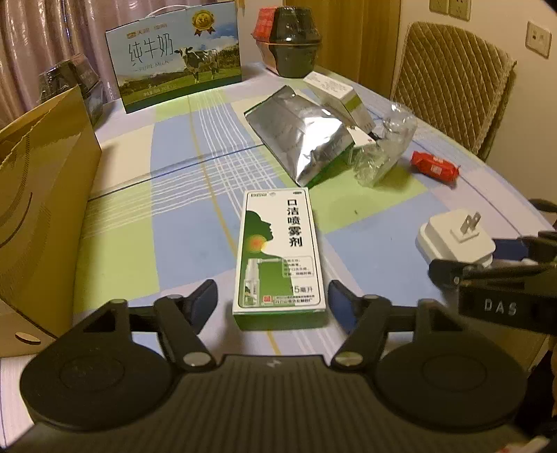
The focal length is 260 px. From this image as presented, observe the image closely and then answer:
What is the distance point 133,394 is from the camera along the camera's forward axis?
1.66 inches

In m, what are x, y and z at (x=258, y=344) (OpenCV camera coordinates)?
(-0.010, 0.083, 0.161)

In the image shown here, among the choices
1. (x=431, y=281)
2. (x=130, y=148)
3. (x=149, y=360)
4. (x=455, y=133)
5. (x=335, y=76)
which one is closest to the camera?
(x=149, y=360)

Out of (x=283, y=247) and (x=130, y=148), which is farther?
(x=130, y=148)

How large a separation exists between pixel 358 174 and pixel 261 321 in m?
0.19

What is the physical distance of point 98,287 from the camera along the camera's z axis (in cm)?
19.2

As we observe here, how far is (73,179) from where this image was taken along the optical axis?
0.24 meters

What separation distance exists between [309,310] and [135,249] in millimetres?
176

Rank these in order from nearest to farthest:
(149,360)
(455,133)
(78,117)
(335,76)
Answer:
(149,360) < (78,117) < (335,76) < (455,133)

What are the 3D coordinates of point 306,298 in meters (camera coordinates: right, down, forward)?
(0.019, 0.044, 0.141)

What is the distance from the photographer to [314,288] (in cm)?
14.4

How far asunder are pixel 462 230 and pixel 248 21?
1033mm

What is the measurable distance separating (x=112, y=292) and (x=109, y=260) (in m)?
0.04

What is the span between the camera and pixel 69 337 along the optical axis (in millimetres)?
55

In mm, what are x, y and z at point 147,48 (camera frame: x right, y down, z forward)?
(-254, -346, 390)

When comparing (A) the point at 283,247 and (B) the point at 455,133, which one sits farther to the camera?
(B) the point at 455,133

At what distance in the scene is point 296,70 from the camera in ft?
1.71

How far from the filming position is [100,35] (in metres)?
0.87

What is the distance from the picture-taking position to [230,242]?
0.23m

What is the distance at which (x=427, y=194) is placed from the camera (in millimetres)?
255

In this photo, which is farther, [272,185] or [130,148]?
[130,148]

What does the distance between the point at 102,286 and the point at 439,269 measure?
11.08 inches

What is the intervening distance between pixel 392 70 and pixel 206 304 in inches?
44.32
